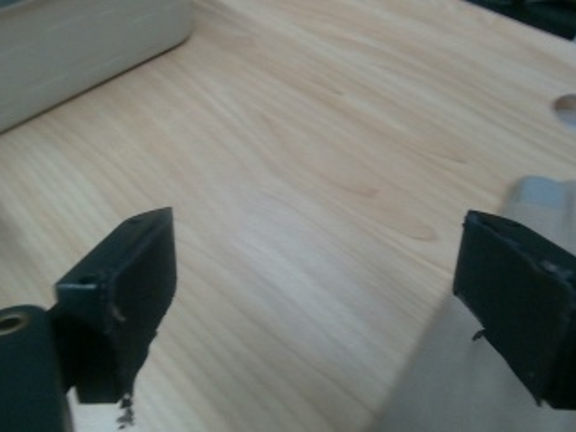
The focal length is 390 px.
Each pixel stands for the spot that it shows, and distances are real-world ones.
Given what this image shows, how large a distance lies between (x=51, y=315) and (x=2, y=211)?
0.201 meters

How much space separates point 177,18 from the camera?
30.0 centimetres

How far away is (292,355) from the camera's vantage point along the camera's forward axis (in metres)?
0.179

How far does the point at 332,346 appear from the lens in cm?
18.2

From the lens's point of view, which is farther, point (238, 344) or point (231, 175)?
point (231, 175)

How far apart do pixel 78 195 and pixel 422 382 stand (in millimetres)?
210

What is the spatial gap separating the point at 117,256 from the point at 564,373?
83 mm

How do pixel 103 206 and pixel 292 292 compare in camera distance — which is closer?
pixel 292 292

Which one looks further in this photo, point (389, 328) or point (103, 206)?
point (103, 206)

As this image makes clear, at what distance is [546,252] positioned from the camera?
0.252 feet

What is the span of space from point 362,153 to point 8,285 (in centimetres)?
21.3

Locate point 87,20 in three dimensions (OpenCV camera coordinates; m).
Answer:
(-0.130, -0.127, 0.248)

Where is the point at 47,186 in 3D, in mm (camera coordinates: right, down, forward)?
(-146, -18, 232)

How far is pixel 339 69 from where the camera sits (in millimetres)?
305

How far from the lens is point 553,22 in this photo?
4.877 ft

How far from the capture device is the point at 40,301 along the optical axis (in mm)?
190

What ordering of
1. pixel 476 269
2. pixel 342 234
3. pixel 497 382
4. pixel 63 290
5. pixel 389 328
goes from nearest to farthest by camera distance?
1. pixel 63 290
2. pixel 476 269
3. pixel 497 382
4. pixel 389 328
5. pixel 342 234

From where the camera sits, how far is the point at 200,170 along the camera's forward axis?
0.796ft

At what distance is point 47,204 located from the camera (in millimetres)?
225

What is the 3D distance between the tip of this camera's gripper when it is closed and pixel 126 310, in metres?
0.056

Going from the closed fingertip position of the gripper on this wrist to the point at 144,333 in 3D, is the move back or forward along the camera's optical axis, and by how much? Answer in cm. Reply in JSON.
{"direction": "back", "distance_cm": 3.5}

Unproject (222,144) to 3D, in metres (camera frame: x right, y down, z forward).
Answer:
(-0.043, -0.047, 0.255)

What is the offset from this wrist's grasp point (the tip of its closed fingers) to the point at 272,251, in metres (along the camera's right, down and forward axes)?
(-0.014, 0.012, 0.098)

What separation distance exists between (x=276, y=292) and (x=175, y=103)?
16.3cm

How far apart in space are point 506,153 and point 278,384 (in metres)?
0.204

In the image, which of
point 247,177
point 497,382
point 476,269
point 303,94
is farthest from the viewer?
point 303,94

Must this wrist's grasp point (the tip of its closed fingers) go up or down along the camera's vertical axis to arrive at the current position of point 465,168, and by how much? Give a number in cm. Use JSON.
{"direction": "up", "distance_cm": 3.6}
